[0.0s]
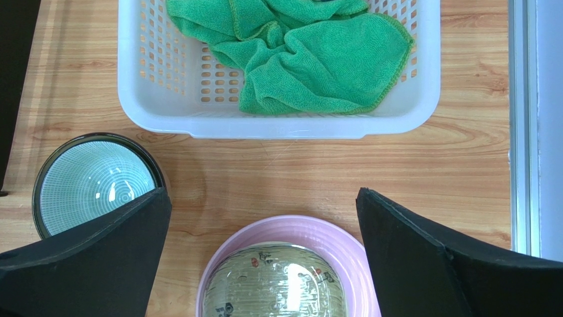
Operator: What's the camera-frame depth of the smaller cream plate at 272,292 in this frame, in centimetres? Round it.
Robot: 35
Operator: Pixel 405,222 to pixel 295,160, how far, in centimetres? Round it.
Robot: 27
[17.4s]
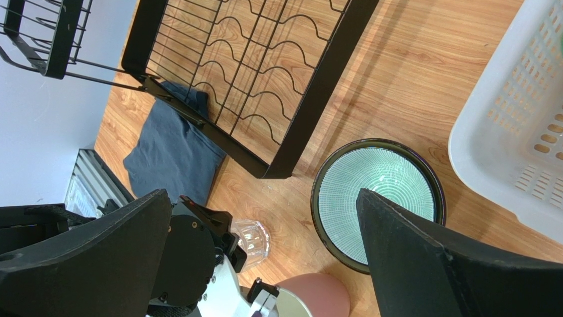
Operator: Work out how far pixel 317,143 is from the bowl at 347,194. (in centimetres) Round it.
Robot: 10
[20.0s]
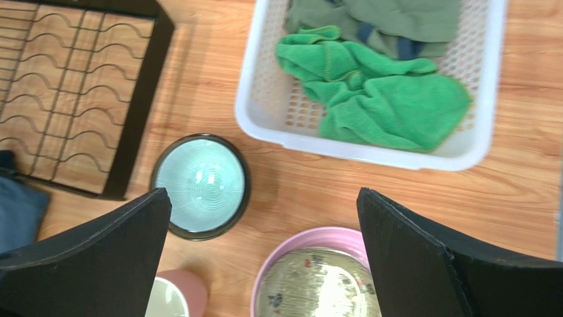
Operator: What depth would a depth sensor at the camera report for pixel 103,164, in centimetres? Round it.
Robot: 47
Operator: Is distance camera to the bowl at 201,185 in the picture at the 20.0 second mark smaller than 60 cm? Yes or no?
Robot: Yes.
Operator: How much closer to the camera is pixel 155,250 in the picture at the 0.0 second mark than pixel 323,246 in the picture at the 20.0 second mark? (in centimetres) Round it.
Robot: 29
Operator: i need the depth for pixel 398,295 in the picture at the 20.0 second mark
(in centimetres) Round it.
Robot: 11
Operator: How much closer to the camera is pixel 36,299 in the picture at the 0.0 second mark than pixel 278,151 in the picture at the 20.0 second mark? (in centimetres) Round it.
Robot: 39
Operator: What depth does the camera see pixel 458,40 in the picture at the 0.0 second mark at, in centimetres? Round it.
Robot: 38
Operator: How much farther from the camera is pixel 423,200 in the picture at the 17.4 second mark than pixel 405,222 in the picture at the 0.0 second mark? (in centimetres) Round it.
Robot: 19
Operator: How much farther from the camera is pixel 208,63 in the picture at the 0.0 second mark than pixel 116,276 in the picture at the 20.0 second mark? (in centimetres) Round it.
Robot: 27
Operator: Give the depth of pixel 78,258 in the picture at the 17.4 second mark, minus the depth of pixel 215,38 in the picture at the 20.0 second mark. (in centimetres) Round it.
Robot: -42
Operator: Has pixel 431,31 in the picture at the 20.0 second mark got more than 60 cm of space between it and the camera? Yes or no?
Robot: No.
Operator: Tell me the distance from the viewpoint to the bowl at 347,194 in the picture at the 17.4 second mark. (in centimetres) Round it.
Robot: 34
